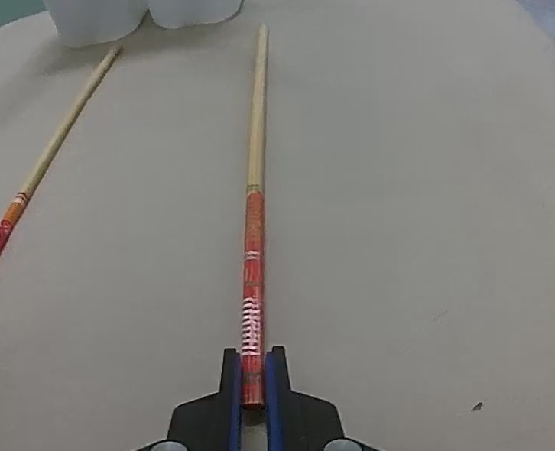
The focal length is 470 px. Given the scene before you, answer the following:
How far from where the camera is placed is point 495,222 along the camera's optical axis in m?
0.151

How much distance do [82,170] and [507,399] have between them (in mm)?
197

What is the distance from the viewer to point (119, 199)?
0.616 ft

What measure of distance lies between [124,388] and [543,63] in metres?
0.254

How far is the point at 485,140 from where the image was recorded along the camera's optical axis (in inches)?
7.08

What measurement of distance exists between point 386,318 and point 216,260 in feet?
0.197

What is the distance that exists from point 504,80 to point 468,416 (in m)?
0.171

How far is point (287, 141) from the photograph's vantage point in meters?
0.196

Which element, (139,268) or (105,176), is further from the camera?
(105,176)

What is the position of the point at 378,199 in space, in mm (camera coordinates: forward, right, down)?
(166, 36, -9)

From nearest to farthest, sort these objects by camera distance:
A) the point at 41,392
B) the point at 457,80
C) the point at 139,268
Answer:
the point at 41,392, the point at 139,268, the point at 457,80

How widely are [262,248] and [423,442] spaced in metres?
0.081

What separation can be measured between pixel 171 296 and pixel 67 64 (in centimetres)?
23.4

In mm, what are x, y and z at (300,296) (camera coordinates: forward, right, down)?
(143, 7, 22)

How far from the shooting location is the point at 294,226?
6.41 inches

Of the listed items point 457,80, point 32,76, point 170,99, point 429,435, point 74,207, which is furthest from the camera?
point 32,76

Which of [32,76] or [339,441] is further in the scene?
[32,76]

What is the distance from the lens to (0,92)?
0.970 ft

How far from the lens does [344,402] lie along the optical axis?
11.8 cm

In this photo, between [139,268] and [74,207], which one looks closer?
[139,268]

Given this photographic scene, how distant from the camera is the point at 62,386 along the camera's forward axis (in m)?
0.132

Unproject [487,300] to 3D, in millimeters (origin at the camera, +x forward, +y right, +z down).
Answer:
(132, 64, 22)

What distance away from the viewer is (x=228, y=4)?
0.296 meters
